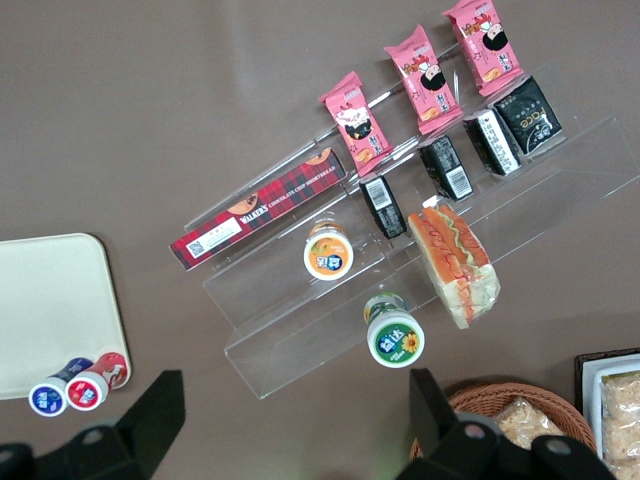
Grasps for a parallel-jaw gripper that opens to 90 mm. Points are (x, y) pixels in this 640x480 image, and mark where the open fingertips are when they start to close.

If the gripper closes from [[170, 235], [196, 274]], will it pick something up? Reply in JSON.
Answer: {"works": false, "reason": "off_balance"}

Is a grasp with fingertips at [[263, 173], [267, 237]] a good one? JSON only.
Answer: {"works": true}

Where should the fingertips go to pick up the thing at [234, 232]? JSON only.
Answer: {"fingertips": [[247, 188], [272, 228]]}

